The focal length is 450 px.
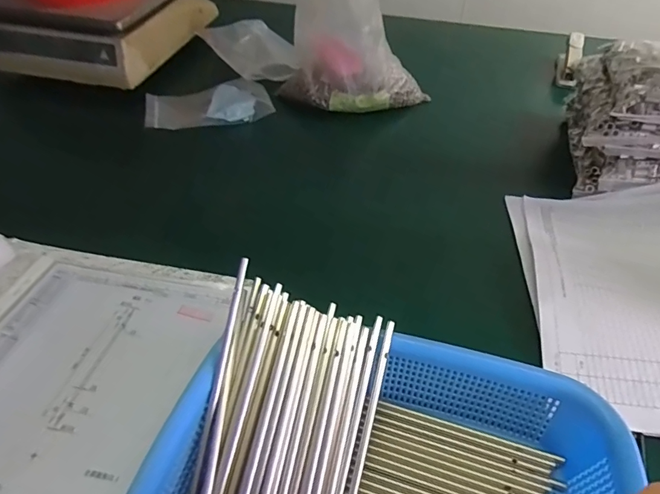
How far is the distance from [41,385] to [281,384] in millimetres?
201

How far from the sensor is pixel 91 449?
337 mm

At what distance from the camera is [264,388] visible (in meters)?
0.318

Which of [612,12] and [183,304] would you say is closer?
[183,304]

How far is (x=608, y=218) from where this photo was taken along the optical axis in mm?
509

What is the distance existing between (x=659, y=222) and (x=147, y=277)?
0.553 meters

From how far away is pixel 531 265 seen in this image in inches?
18.30

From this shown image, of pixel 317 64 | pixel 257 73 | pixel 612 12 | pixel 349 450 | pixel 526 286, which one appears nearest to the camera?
pixel 349 450

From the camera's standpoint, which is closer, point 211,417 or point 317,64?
point 211,417

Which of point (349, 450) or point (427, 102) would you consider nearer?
point (349, 450)

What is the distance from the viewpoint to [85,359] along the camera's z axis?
0.391 metres

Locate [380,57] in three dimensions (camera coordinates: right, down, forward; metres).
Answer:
(0.074, -0.271, 0.647)

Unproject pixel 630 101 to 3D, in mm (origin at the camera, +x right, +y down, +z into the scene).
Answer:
(324, -157, 470)

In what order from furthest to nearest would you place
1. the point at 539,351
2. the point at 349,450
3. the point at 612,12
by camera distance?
the point at 612,12
the point at 539,351
the point at 349,450

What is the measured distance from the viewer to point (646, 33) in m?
1.456

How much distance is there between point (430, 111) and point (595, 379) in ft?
1.582

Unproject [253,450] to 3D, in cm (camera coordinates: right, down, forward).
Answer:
(-4.9, 13.4, 30.2)

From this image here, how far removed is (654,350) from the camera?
0.380 metres

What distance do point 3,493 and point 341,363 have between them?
0.242 meters

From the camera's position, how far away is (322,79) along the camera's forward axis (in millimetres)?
680

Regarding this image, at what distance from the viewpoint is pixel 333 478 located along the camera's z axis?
296 mm

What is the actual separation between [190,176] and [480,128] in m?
0.447

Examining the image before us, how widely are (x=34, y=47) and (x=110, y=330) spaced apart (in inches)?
21.46
